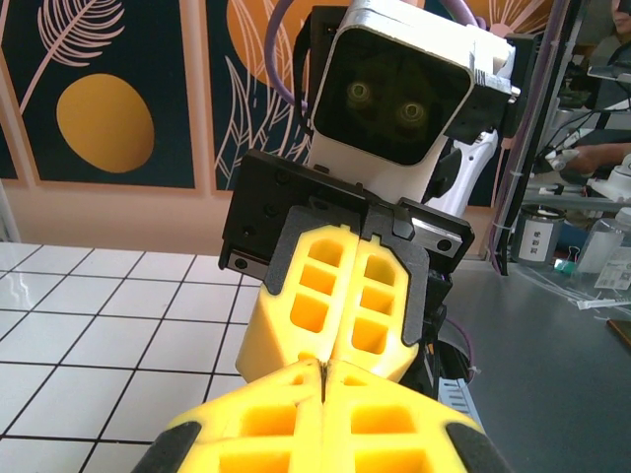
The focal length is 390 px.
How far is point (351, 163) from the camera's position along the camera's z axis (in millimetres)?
159

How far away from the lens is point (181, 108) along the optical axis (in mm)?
703

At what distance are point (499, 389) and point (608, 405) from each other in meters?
0.14

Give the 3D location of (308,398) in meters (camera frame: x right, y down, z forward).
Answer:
(-0.001, 0.030, 0.072)

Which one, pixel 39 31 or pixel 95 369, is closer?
pixel 95 369

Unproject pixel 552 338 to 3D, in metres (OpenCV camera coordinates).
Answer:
(0.374, 0.156, 0.605)

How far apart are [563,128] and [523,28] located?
0.603ft

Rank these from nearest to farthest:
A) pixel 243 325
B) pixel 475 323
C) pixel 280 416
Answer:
pixel 280 416 → pixel 243 325 → pixel 475 323

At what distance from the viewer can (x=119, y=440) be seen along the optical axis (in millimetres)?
416

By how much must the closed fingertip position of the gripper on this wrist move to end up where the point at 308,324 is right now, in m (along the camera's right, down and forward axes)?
(-0.003, -0.008, 0.025)

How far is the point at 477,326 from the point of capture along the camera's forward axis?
62.1cm

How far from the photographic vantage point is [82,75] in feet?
2.23

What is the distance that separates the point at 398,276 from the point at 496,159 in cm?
70.6

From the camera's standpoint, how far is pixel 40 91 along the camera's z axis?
69.1 cm

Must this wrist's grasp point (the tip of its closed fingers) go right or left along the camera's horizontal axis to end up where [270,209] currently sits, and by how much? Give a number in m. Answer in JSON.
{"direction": "left", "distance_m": 0.019}

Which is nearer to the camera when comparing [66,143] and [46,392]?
[46,392]

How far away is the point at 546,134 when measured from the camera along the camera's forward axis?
26.77 inches

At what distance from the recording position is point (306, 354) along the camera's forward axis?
0.343 ft

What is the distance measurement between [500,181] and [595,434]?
45.6cm

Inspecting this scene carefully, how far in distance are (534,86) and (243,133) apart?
51.3cm

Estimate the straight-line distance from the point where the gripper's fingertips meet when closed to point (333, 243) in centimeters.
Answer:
5.0

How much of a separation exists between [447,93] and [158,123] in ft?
2.30

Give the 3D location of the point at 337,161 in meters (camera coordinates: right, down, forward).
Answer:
(0.010, -0.032, 0.161)

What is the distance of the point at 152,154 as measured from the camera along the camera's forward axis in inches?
29.26

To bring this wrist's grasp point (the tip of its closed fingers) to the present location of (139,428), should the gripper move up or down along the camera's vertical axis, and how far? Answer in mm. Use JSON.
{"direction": "down", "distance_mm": 176}

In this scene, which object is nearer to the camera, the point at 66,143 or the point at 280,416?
the point at 280,416

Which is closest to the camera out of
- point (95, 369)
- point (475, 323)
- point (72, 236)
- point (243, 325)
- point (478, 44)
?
point (478, 44)
